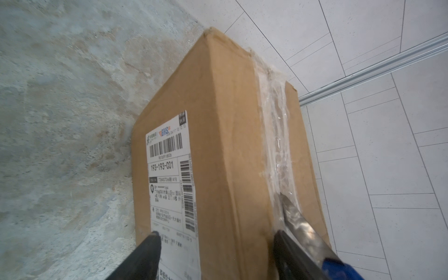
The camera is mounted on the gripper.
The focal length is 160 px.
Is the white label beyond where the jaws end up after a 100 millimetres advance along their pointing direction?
nope
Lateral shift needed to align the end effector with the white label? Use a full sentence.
The horizontal offset in the image from the tool tip to the white label is 35 millimetres left.
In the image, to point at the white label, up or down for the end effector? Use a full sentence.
In this camera frame, the fingers aim at the white label once they move up.
